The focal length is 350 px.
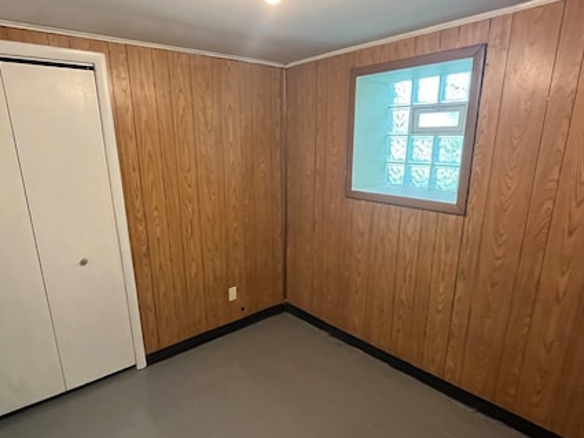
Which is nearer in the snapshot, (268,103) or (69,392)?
(69,392)

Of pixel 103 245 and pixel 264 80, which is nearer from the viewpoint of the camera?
pixel 103 245

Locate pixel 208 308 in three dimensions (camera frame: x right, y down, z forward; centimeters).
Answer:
(-66, 71, 276)

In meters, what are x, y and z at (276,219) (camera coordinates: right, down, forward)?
(-0.13, 0.01, 3.05)

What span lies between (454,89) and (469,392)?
1809 mm

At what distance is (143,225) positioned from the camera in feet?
7.64

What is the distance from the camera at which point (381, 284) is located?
8.03 feet

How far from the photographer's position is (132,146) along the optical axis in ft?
7.27

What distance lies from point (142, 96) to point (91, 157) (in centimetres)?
48

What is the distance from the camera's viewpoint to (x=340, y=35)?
6.79 feet

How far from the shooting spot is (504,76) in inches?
68.2

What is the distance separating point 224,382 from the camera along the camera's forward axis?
90.5 inches

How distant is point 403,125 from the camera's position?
2.44 m

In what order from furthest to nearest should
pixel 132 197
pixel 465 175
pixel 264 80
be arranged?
pixel 264 80 → pixel 132 197 → pixel 465 175

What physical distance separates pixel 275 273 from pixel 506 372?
73.4 inches

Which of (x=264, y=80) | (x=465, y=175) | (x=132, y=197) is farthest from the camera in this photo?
(x=264, y=80)

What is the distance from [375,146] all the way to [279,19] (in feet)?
3.54

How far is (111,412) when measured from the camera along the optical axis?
6.70ft

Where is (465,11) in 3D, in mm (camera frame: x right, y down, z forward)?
(821, -979, 1722)

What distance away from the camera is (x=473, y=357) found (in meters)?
2.02

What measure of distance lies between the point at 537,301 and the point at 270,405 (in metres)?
1.58

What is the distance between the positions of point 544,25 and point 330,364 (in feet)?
7.40

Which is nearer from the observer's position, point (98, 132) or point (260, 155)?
point (98, 132)
